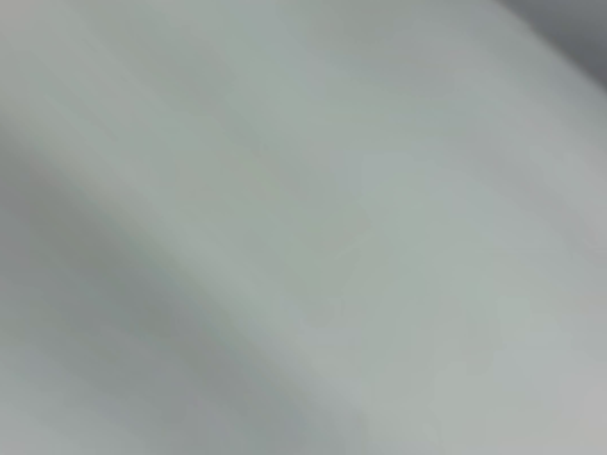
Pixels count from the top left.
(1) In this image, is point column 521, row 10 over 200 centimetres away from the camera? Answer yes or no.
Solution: No
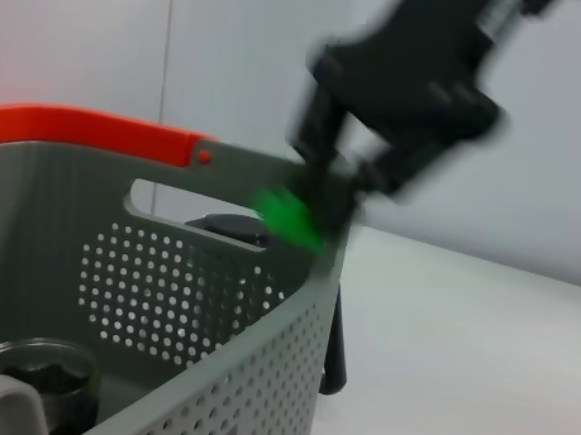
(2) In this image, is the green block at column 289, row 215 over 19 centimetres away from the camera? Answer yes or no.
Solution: Yes
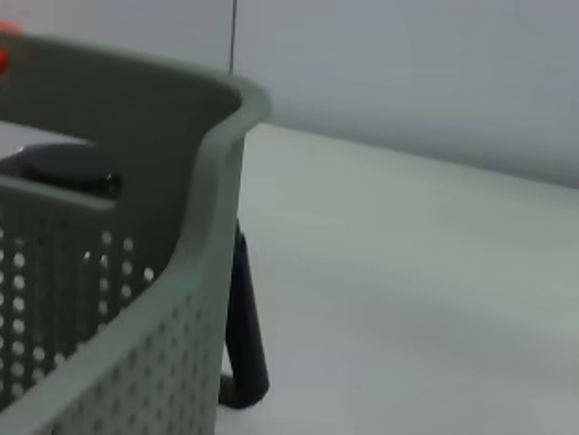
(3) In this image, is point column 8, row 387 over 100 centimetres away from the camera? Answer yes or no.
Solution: No
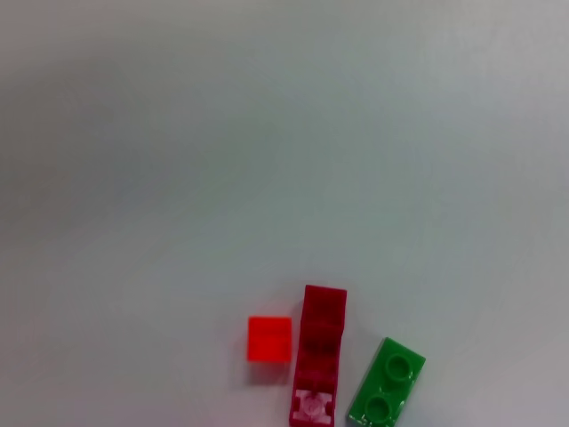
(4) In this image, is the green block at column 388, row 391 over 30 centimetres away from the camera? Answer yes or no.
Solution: No
